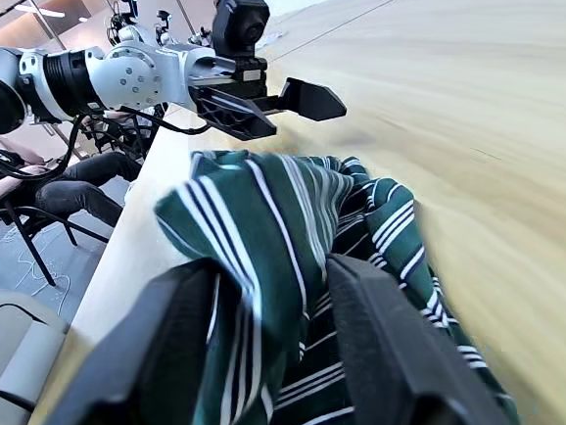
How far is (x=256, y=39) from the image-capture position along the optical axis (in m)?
0.296

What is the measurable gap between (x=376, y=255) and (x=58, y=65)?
0.359m

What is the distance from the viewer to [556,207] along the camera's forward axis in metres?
0.152

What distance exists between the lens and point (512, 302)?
0.127 metres

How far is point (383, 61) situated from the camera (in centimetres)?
44.2

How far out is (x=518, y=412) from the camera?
0.325 ft

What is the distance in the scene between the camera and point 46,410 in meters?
0.187

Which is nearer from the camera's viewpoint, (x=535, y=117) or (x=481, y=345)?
(x=481, y=345)

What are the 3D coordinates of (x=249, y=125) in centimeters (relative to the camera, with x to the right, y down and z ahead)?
(-3.1, -7.9, 27.6)

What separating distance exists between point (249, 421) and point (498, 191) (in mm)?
179

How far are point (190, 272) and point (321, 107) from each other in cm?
25.1

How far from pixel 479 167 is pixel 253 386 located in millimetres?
193

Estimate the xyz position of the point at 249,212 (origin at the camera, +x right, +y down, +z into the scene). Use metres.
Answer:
(-0.011, 0.000, 0.096)

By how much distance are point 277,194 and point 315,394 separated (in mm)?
84

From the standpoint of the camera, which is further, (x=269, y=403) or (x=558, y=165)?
(x=558, y=165)

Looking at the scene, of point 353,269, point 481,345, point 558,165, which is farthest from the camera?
point 558,165

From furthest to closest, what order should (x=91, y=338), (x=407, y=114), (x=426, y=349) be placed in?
1. (x=407, y=114)
2. (x=91, y=338)
3. (x=426, y=349)

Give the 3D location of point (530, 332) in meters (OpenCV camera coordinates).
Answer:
(0.099, 0.048, 0.116)

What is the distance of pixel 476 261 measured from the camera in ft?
0.485

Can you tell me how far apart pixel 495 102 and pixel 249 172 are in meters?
0.249

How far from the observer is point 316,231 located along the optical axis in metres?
0.119

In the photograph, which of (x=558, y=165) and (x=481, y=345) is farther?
(x=558, y=165)

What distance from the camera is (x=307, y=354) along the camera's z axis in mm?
130
